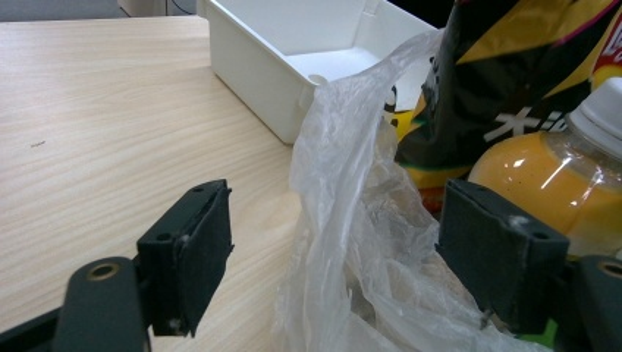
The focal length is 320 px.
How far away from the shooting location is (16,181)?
0.21 metres

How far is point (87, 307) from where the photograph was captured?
5.3cm

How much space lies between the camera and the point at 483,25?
0.14 m

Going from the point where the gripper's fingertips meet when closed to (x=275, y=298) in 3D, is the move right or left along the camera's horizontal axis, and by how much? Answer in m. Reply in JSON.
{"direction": "left", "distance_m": 0.032}

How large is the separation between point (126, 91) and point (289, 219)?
202mm

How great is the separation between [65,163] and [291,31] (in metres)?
0.30

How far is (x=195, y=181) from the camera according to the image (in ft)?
0.81

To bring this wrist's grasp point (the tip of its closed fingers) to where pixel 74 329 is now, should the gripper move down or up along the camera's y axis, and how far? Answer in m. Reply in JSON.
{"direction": "down", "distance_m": 0.016}

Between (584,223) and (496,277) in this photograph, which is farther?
(584,223)

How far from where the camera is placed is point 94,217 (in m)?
0.20

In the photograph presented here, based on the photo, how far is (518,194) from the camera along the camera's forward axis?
126 millimetres

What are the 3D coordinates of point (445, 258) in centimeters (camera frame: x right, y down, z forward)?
(4.1, 2.5, 9.7)

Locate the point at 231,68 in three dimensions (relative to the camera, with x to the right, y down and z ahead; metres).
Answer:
(-0.082, -0.110, 0.323)

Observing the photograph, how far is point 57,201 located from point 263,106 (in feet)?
0.57

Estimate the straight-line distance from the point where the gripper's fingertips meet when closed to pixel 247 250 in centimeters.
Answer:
12.3

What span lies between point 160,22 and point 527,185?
1.512 ft

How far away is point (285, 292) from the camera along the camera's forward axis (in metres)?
0.20

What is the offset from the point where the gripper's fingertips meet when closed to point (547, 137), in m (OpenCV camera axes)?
(0.086, -0.023, 0.015)

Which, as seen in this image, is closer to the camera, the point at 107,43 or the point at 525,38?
the point at 525,38

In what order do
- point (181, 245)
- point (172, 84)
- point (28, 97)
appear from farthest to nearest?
point (172, 84) → point (28, 97) → point (181, 245)

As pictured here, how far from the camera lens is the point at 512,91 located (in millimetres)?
150

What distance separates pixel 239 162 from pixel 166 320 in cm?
21.2

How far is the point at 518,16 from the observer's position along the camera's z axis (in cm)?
13.3

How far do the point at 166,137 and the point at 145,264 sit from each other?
0.23 metres

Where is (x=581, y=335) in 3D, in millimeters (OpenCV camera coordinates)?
(50, 30, 59)

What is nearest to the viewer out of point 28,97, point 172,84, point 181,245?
point 181,245

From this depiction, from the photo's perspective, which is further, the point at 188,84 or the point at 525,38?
the point at 188,84
